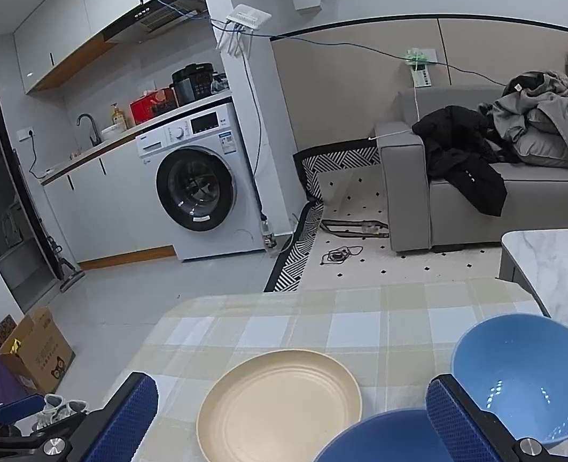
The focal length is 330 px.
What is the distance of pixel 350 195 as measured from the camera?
2.35 metres

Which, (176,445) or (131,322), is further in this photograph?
(131,322)

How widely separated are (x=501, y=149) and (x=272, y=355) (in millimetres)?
1723

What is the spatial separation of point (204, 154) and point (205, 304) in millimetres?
1278

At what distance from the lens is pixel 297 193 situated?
218.5 cm

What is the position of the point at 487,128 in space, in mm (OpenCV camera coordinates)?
(1075, -597, 1454)

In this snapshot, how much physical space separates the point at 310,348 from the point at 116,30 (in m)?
2.49

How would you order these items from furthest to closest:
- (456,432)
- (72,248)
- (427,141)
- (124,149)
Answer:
(72,248) > (124,149) > (427,141) > (456,432)

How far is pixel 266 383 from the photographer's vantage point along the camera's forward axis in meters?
0.42

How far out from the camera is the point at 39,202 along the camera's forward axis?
232.4cm

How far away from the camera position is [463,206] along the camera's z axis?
137.7 centimetres

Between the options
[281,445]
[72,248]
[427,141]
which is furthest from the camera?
[72,248]

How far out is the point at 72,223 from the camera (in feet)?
7.84

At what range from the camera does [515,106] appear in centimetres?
139.2

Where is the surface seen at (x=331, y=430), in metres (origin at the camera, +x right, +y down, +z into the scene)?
(0.055, 0.231, 0.328)

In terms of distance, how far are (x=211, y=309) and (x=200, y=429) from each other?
1.008 ft

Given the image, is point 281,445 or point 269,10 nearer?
point 281,445

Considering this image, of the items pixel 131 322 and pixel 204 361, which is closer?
pixel 204 361

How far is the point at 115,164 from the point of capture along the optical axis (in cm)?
203.3

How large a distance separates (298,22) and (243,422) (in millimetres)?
2339

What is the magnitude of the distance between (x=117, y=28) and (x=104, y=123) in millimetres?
1001

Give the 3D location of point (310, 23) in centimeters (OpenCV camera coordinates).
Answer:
(16.6, -145.9, 192.7)

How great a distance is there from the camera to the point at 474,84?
5.638ft
